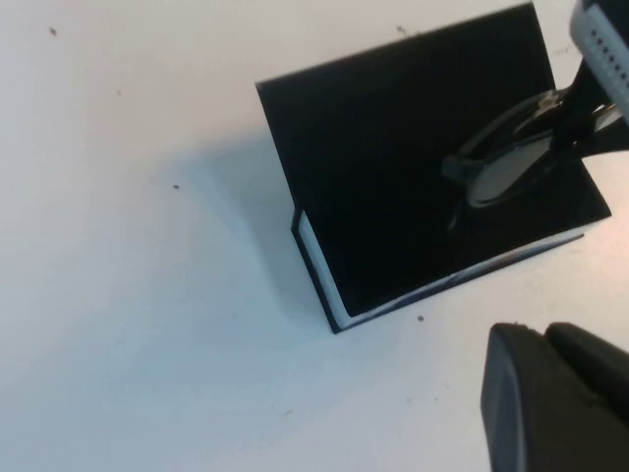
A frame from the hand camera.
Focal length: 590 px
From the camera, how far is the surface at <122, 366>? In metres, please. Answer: 0.325 m, roughly.
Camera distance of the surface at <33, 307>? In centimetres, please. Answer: 33.2 cm from the camera.
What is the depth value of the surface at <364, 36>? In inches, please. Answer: Estimated at 15.9 in.
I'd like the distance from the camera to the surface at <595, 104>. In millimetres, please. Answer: About 237 mm.
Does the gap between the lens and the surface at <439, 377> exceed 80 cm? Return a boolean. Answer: false
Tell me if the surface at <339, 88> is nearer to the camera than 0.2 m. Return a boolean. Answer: false
